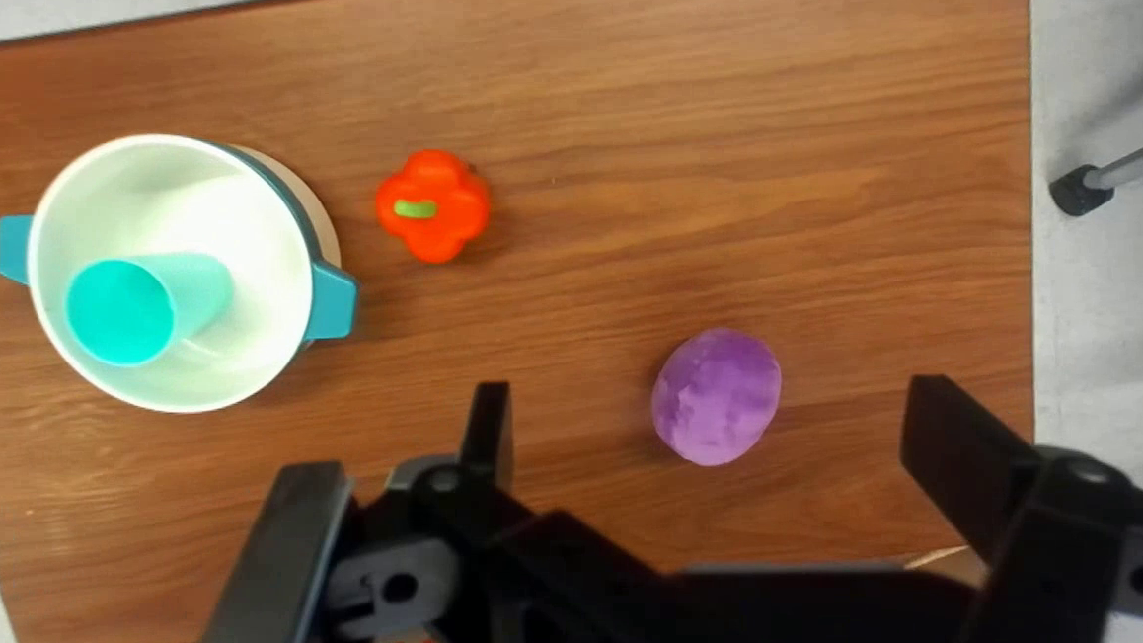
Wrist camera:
Q1. If my eyes are on the pepper at x=433, y=207 and I'm where the camera is, should I glance left or right to spot the cup?
A1. left

Q2. With y measured upward from the image's bottom edge, is the y of the pepper at x=433, y=207 less than the y of the toy?
A2. no

Q3. Which appears later when sweeping across the photo from right to left, the pepper at x=433, y=207 or the cup?
A3. the cup

Q4. Which half of the frame is the worse place to drop a tool that must not touch the part of the pot at x=247, y=207, left or right?
A4. left

